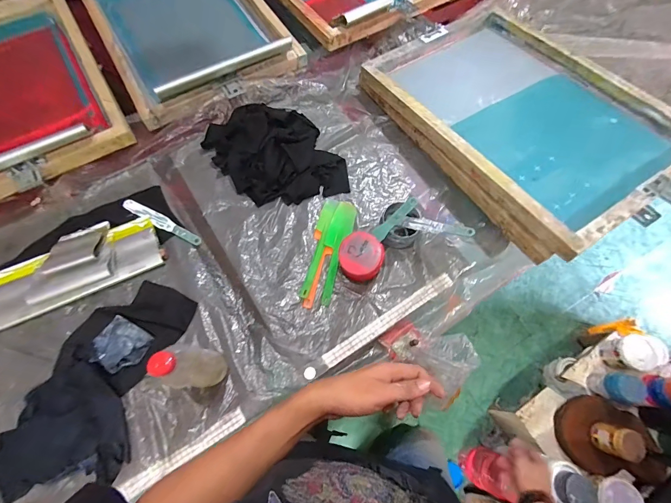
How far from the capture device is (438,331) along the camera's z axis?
70.2 cm

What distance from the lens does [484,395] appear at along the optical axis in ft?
4.789

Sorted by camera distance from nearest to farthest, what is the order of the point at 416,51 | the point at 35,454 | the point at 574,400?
the point at 35,454 < the point at 416,51 < the point at 574,400

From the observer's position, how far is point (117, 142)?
0.808 m

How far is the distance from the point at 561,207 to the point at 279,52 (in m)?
0.771

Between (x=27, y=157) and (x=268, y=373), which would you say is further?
(x=27, y=157)

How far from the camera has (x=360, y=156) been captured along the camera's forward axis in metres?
0.848

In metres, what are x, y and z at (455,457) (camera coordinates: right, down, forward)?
(0.492, 0.844, 1.358)

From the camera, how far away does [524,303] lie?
1.630 m

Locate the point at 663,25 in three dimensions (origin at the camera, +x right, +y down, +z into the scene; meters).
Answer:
(1.038, -0.716, 1.051)

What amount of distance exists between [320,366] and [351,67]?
78.8 centimetres

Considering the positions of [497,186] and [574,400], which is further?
[574,400]

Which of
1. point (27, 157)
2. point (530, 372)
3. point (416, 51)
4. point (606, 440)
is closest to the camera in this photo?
point (27, 157)

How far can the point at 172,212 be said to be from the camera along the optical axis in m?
0.780

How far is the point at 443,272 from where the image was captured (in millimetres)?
738

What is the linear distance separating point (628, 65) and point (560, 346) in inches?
46.17

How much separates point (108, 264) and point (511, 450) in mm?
894

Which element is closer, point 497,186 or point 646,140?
point 497,186

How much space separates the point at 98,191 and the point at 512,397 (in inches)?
67.45

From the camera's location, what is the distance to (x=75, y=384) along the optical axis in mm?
634

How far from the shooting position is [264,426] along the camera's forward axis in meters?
0.387

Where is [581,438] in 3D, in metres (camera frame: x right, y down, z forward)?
(0.853, 0.649, 1.152)

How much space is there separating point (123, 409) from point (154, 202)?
0.446 meters
